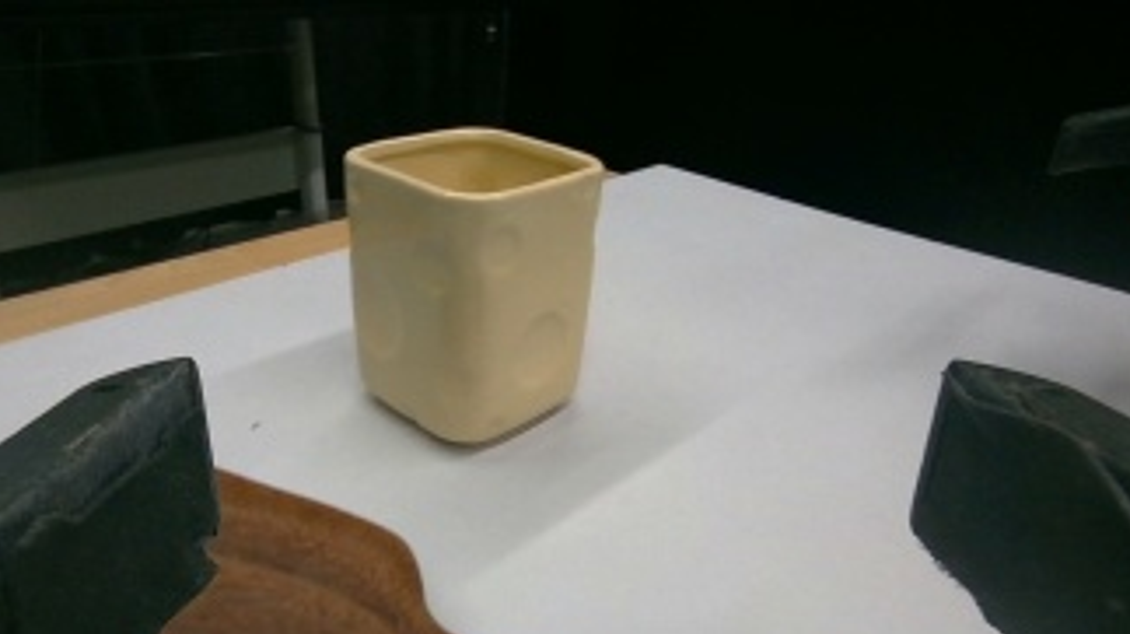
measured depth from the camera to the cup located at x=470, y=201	25.9 centimetres
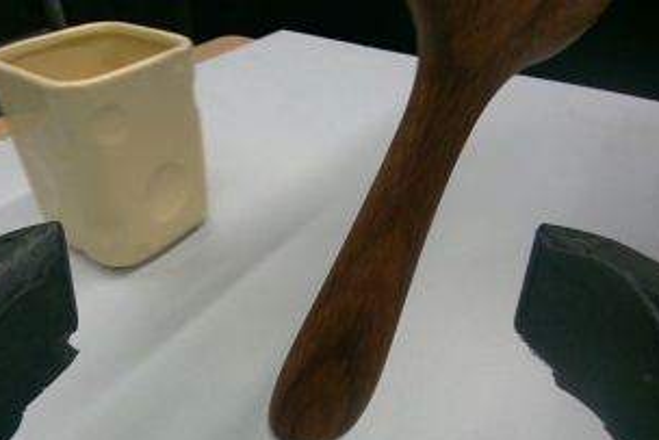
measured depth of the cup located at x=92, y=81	19.9 centimetres
